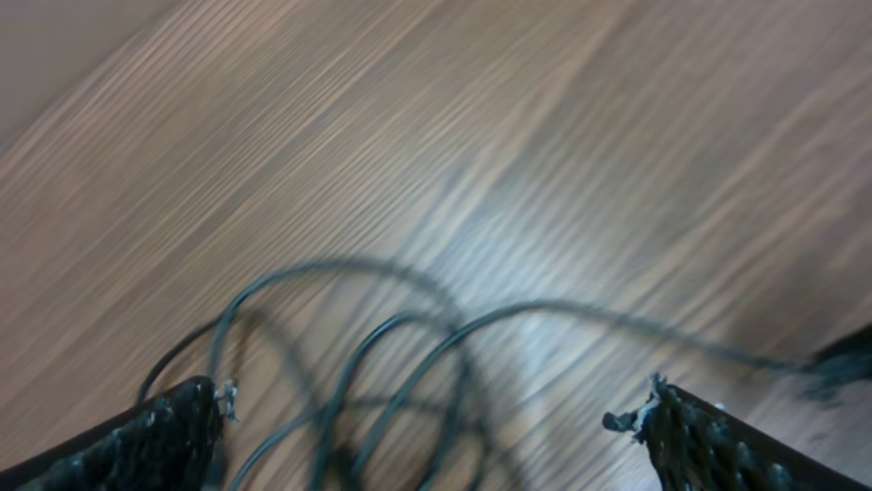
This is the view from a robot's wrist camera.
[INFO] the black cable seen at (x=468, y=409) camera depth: 237 millimeters
